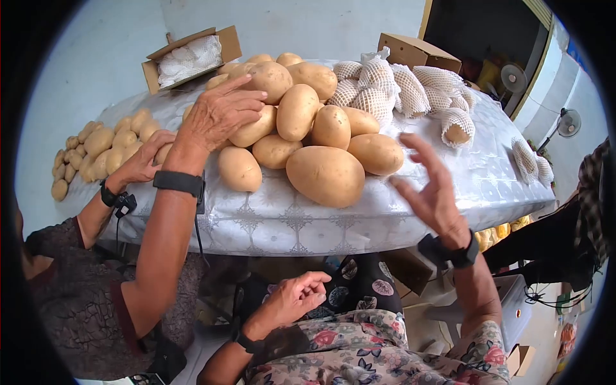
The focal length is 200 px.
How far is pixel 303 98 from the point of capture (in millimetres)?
284

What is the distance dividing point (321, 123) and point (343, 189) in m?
0.110

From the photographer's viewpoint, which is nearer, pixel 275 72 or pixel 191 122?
pixel 191 122

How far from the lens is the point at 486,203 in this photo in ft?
1.073

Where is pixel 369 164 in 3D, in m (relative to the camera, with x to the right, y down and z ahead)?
(0.089, -0.056, 0.315)

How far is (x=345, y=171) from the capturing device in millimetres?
260

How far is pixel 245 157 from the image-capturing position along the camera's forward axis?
306 millimetres

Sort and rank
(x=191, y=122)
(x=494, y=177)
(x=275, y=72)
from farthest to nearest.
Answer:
(x=494, y=177), (x=275, y=72), (x=191, y=122)

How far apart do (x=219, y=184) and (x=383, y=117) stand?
14.53 inches

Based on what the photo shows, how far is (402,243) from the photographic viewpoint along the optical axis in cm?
36.7

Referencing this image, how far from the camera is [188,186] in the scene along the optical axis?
0.680ft

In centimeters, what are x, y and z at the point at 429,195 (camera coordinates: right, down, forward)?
(13.7, -0.3, 21.0)

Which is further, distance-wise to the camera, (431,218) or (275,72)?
(275,72)

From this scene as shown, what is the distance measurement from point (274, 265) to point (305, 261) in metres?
0.175

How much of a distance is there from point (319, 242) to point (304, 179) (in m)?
0.133

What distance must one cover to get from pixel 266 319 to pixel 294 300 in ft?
0.176

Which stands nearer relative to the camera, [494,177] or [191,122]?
[191,122]

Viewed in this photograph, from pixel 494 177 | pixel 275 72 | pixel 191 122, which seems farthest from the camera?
pixel 494 177

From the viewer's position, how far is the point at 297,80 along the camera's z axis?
0.343 metres

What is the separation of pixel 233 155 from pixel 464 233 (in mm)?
366

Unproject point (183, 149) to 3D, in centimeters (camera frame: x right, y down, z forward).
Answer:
(-16.6, -6.1, 20.3)

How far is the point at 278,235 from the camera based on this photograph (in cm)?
34.3

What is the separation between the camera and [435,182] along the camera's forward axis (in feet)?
0.649
